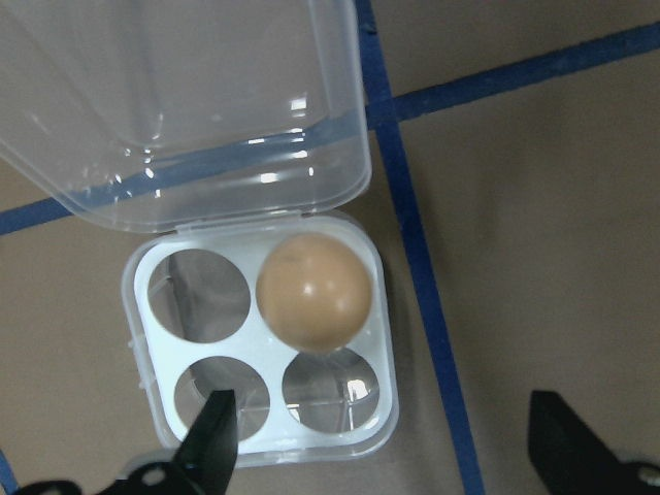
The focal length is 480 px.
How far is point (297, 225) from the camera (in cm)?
18.4
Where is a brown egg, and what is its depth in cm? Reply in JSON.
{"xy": [315, 283], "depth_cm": 16.1}
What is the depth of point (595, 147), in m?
0.198
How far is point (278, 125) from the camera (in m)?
0.200
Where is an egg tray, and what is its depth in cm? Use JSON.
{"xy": [166, 356], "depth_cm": 19.5}
